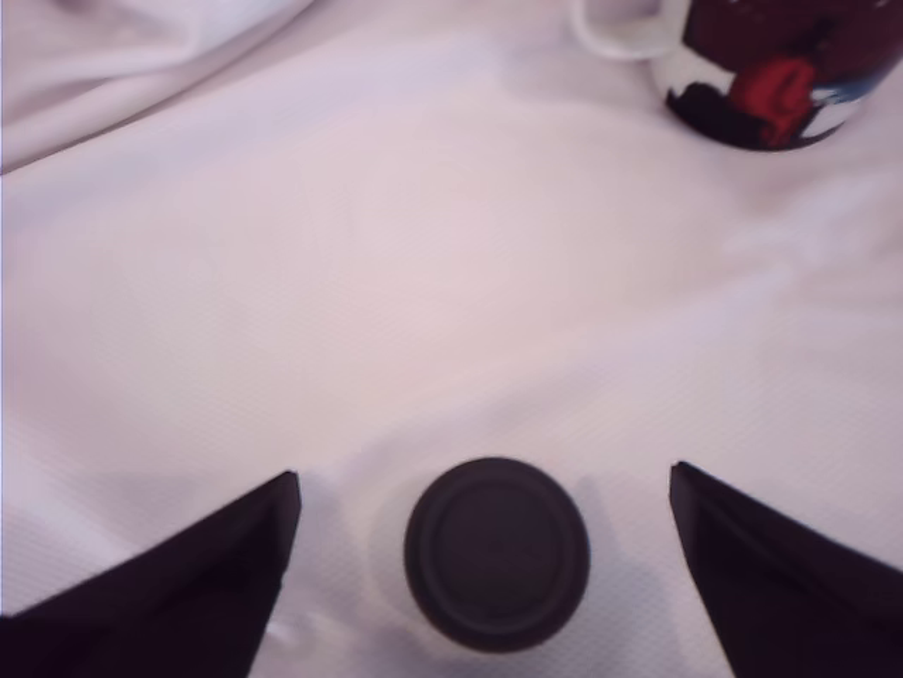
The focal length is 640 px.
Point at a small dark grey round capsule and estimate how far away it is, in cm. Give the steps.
Pixel: (495, 552)
Edge pixels: (404, 555), (589, 555)
Span in pixels = 589 - 404 = 185 px
Physical span ~ 3.4 cm
Depth = focal length * physical span / span in pixels = 640 * 3.4 / 185 = 11.8 cm
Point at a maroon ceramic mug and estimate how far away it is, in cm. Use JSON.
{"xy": [764, 79], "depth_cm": 18.0}
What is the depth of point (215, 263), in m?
0.188
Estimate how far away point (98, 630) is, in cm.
7.5
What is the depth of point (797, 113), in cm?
18.7
